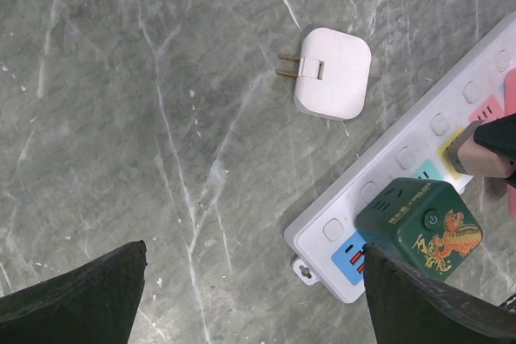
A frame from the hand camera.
If someone looks at this photo as it is, which side, right or left, should they search for the brown USB adapter? Answer: right
Hooking the brown USB adapter and towing it rightward across the picture would take it which way, toward the centre or away from the centre? Answer: away from the centre
If the image were mistakenly rotated 180 degrees, which side of centre would the power strip land on, right or left? Answer: left
